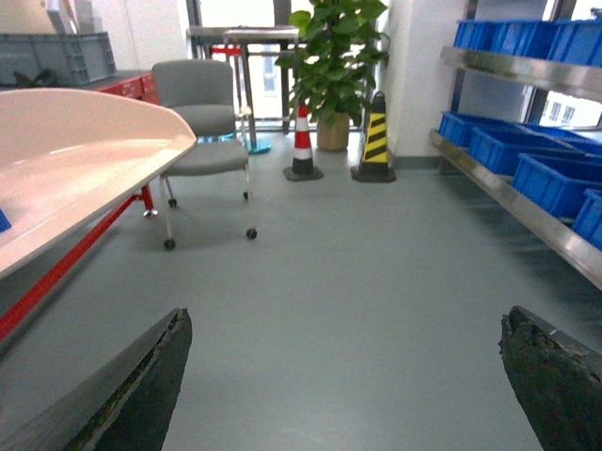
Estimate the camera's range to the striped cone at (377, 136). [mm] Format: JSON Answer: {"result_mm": 2773}
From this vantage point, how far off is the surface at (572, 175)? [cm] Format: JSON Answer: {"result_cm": 180.6}
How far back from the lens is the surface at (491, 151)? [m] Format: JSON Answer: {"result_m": 2.020}
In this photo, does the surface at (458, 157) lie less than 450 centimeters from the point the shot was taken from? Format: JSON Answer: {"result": true}
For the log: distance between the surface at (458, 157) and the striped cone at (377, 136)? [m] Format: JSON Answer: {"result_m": 0.646}
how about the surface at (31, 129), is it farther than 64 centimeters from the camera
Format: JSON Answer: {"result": false}
